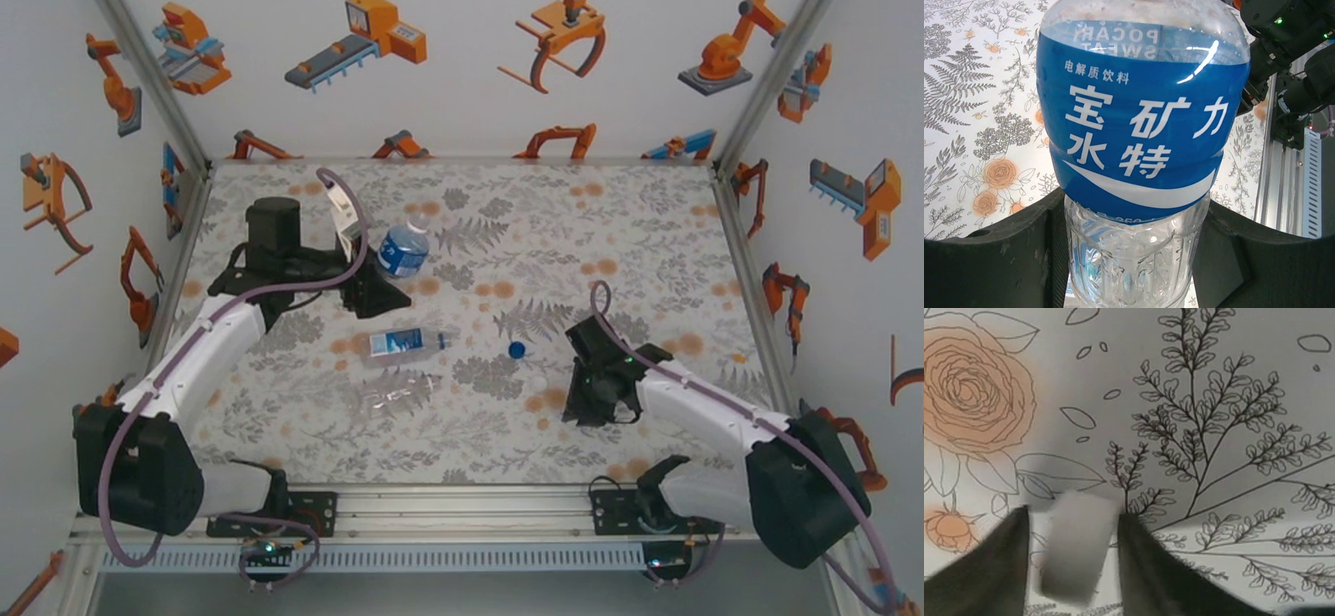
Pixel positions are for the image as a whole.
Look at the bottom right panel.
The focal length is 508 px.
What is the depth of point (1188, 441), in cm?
12.8
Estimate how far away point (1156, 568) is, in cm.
9.8
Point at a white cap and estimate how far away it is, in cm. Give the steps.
Position in the image: (1074, 549)
Edge pixels: (1059, 602), (1089, 493)
Apparent span = √((1089 − 1059)² + (602 − 493)²) = 113 px
Real span ≈ 3.1 cm
Depth = focal length × real span ÷ apparent span = 508 × 3.1 ÷ 113 = 13.9 cm
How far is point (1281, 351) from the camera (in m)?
0.109
